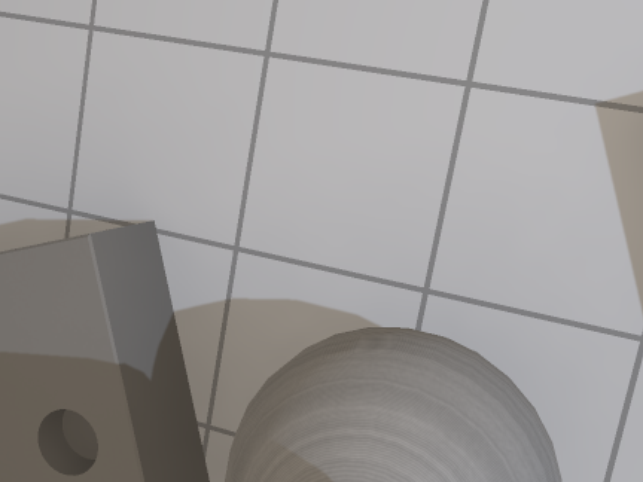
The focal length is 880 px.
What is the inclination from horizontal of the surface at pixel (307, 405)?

50°.

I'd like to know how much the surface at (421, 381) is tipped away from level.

63°.

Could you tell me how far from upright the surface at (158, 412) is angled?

0°.

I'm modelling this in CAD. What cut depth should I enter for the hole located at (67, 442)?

1 centimetre.

